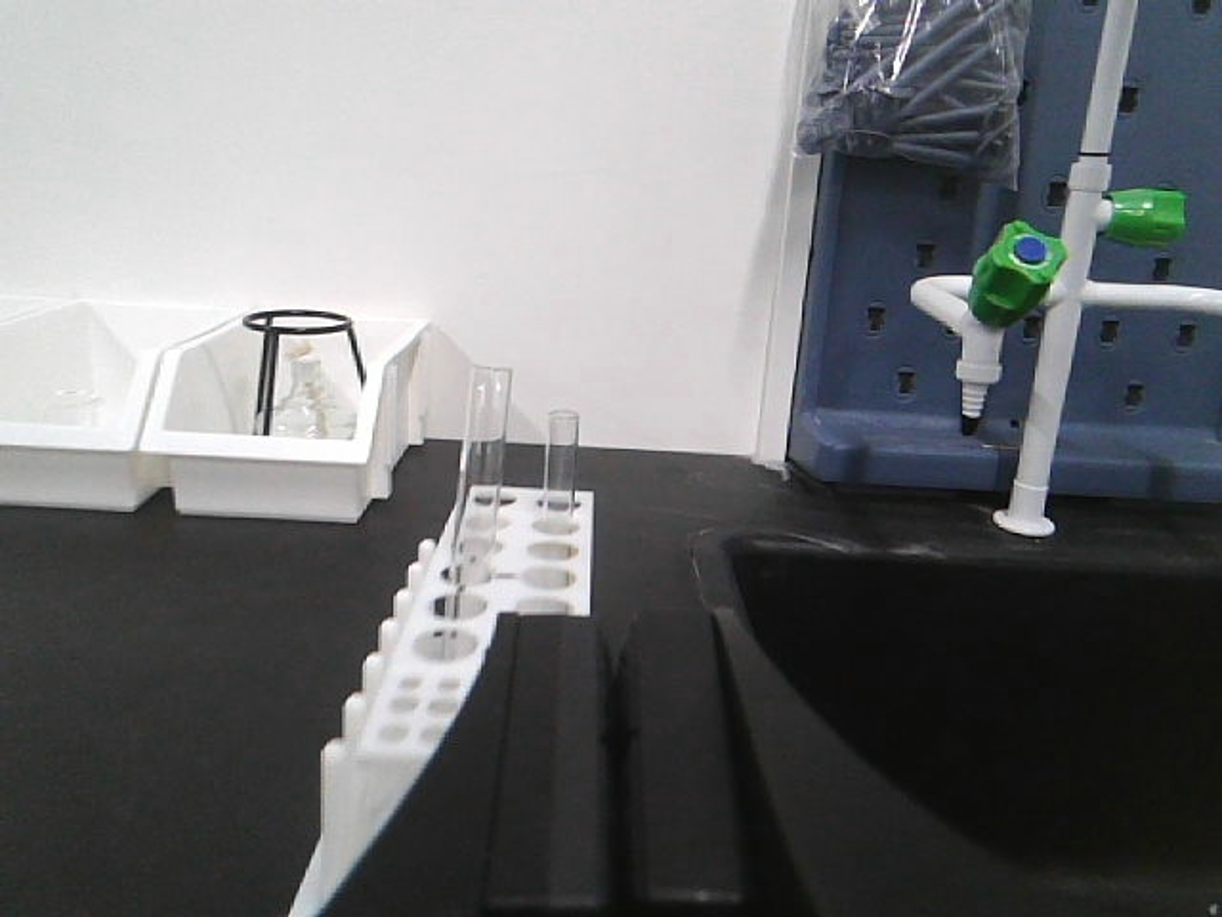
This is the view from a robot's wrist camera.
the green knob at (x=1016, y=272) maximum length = 0.054 m
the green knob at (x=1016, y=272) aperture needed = 0.038 m
